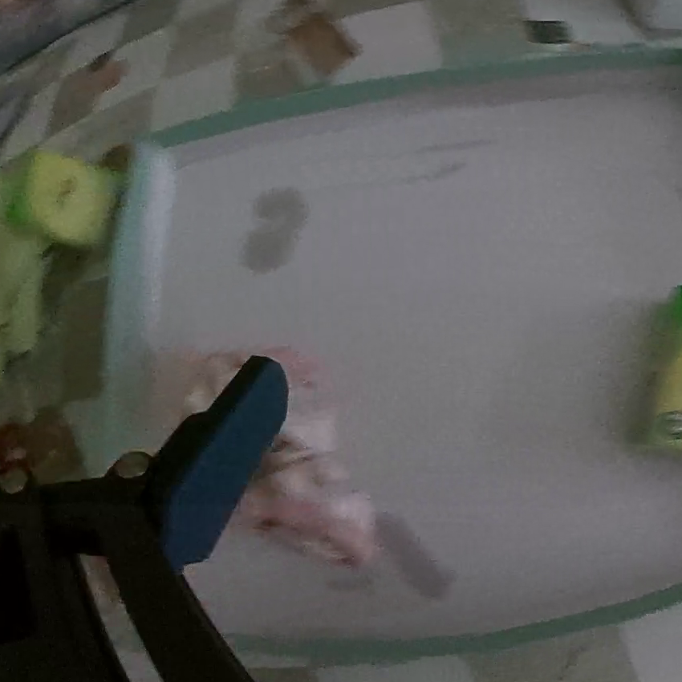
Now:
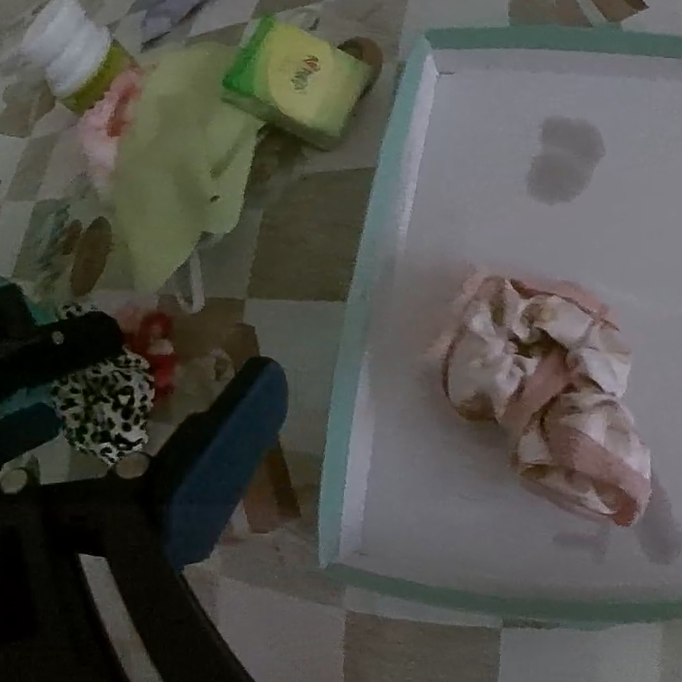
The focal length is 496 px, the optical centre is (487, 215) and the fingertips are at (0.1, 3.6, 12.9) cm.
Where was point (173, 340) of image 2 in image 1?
[24, 446]
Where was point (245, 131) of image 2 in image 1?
[32, 256]
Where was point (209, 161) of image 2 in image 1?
[3, 290]
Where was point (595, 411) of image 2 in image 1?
[295, 467]
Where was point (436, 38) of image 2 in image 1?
[162, 138]
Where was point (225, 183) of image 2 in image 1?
[20, 306]
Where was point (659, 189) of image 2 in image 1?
[362, 238]
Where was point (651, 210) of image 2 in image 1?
[354, 261]
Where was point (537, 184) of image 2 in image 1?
[251, 259]
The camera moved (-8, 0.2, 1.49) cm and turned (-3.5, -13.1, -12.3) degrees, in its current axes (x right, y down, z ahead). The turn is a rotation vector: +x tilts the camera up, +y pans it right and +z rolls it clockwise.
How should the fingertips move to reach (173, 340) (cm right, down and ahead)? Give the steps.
Match in image 1: (24, 446)
Lens distortion: too large to triangulate
Depth by eye ≈ 20.7 cm
Right of the camera ≈ -15.8 cm
Down from the camera ≈ 6.3 cm
From the fingertips = (right, down, depth) - fingertips = (-15.8, 6.3, 20.7) - (0.1, 3.6, 12.9) = (-15.9, 2.7, 7.8) cm
Between the fingers? no
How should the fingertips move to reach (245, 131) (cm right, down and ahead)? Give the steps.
Match in image 1: (32, 256)
Lens distortion: too large to triangulate
Depth by eye ≈ 21.9 cm
Right of the camera ≈ -11.8 cm
Down from the camera ≈ -4.1 cm
From the fingertips = (right, down, depth) - fingertips = (-11.8, -4.1, 21.9) - (0.1, 3.6, 12.9) = (-11.9, -7.7, 9.0) cm
Between the fingers? no
